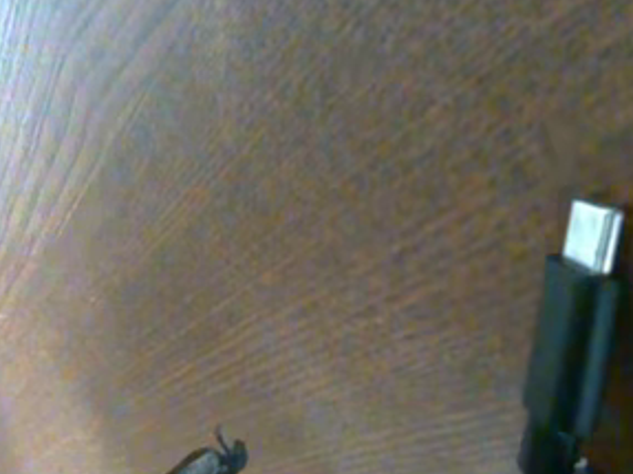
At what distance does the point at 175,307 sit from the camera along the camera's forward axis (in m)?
0.176

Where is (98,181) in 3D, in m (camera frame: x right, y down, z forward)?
(-0.055, -0.014, 0.191)

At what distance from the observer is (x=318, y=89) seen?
113 mm

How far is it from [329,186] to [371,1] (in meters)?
0.031

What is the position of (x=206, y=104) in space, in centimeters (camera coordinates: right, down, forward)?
(-2.1, -2.5, 13.9)

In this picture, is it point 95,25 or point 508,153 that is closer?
point 508,153

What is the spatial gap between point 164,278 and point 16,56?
8.3cm

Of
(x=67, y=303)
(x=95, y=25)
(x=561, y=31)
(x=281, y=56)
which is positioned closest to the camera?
(x=561, y=31)

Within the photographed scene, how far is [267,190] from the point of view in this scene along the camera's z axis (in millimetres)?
132

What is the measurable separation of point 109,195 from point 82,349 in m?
0.073

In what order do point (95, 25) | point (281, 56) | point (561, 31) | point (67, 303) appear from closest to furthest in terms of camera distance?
point (561, 31) → point (281, 56) → point (95, 25) → point (67, 303)

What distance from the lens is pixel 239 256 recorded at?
146 millimetres

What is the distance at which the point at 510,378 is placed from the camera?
98 millimetres

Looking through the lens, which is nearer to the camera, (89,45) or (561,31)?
(561,31)

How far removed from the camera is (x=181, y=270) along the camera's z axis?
0.168m

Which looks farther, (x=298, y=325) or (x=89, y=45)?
(x=89, y=45)

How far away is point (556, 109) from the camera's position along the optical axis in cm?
8.1

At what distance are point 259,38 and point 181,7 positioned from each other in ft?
0.078

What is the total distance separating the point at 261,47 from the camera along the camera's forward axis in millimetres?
121

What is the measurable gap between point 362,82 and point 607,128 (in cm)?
3.9

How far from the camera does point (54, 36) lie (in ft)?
0.605

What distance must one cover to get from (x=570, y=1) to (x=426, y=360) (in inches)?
2.29

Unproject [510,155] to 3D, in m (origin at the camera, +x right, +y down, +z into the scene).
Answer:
(0.024, -0.010, 0.087)
